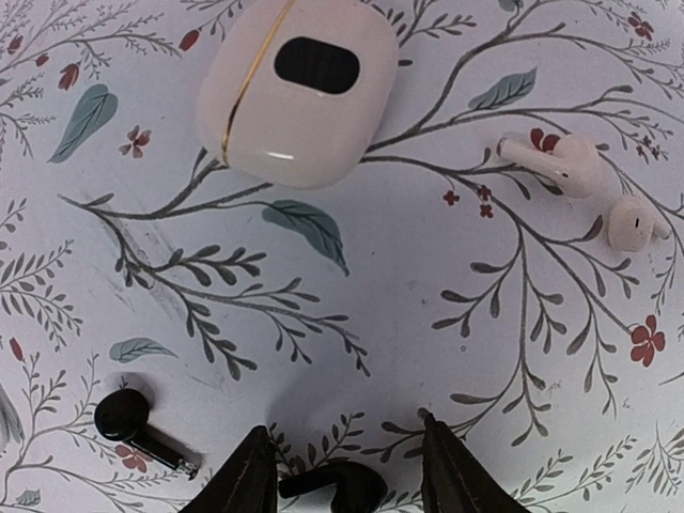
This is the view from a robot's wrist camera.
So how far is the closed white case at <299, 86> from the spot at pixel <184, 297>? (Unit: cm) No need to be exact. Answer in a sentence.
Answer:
A string stretched from the closed white case at <299, 86> to the spot at pixel <184, 297> would measure 6 cm.
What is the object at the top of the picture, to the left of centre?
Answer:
It is a closed, pale earbud charging case with a gold-coloured line and a dark oval panel.
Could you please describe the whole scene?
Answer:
A light surface decorated with branches, blue-green leaves and small red flowers fills the view. A pale charging case rests near the top, with two pale earbuds to the right, while one black earbud lies at the lower left and another lies at the bottom. Two dark gripper fingers extend into view from the bottom edge, on either side of the black earbud there.
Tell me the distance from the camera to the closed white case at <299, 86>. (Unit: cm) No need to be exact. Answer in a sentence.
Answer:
In camera coordinates, the closed white case at <299, 86> has a depth of 7 cm.
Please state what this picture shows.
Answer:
The picture shows a pale earbud case, two pale earbuds and two black earbuds on a surface with a floral pattern, with dark gripper fingers at the lower edge.
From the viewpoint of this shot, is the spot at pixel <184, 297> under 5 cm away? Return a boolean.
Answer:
false
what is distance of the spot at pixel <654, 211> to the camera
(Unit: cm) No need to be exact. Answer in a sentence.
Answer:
The camera is separated from the spot at pixel <654, 211> by 9 cm.
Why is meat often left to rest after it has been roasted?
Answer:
Resting allows the meat to retain more of its juices when it is carved.
